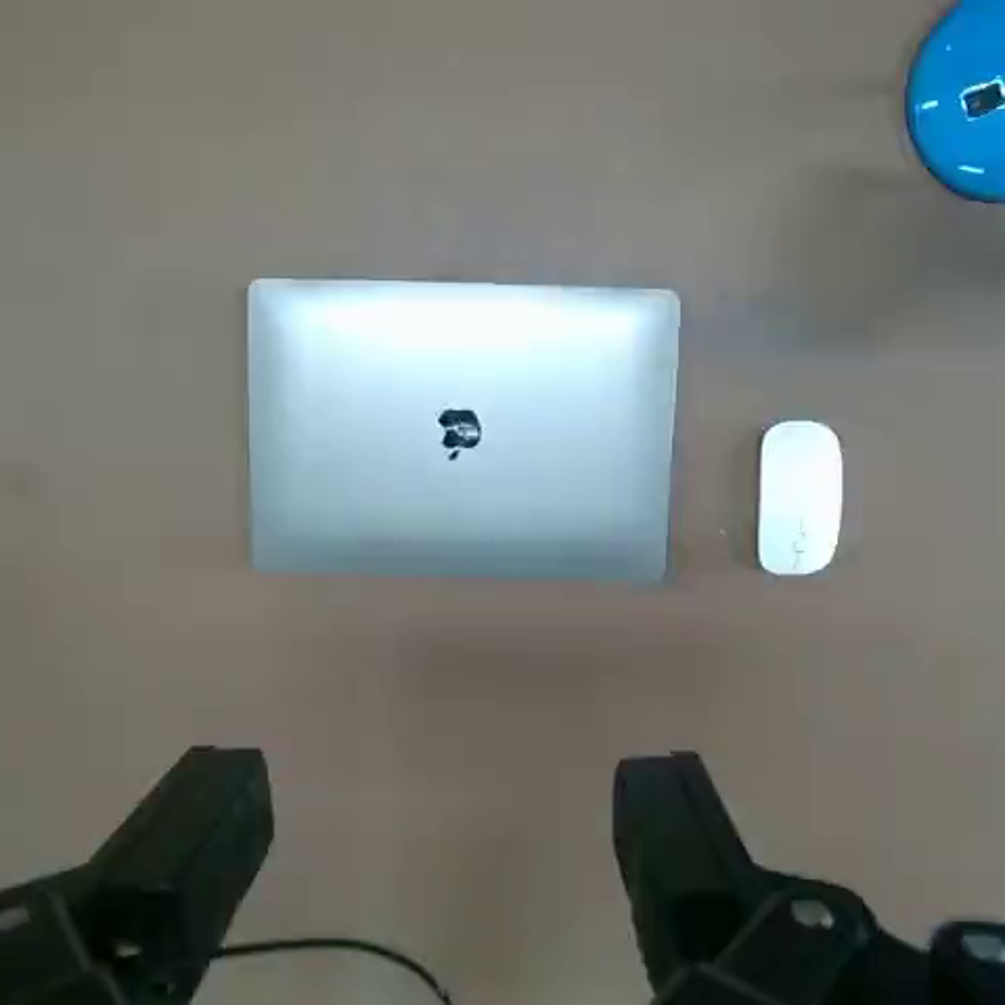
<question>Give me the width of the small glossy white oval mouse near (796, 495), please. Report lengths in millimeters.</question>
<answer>Around 62 mm.</answer>
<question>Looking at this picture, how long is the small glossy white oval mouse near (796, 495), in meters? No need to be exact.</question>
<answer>Around 0.11 m.</answer>
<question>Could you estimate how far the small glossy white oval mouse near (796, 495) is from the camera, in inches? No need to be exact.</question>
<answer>Around 23 in.</answer>
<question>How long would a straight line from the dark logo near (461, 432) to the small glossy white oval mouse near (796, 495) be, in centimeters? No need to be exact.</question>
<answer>Around 24 cm.</answer>
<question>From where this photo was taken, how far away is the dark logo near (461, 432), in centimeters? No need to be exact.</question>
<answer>Around 58 cm.</answer>
